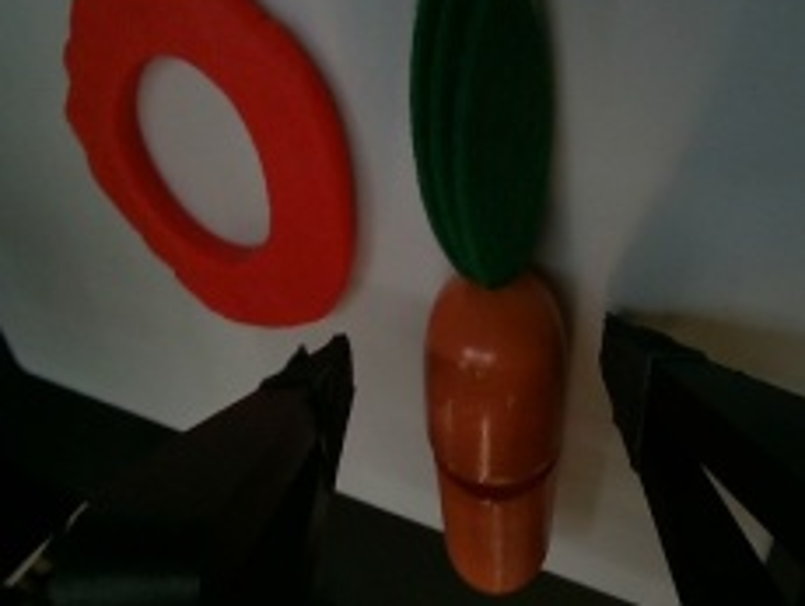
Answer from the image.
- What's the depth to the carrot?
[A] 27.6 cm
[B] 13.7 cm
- B
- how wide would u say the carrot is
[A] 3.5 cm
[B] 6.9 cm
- A
